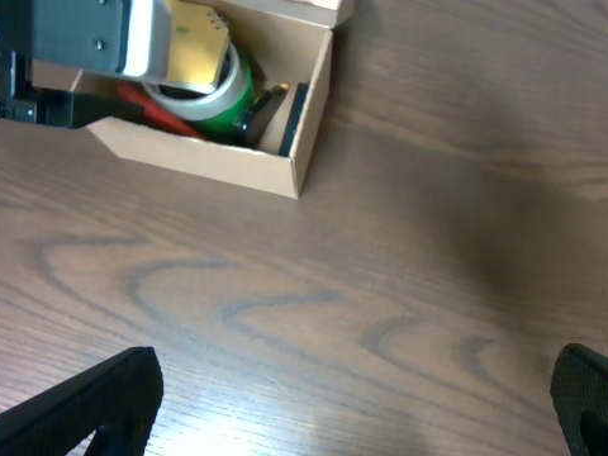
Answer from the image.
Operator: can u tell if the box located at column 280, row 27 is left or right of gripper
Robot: Measured against the claw, the box located at column 280, row 27 lies left.
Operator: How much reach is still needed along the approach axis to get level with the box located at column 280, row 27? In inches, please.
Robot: Measured along the approach axis, the fingertips are short of the box located at column 280, row 27 by 13.7 in.
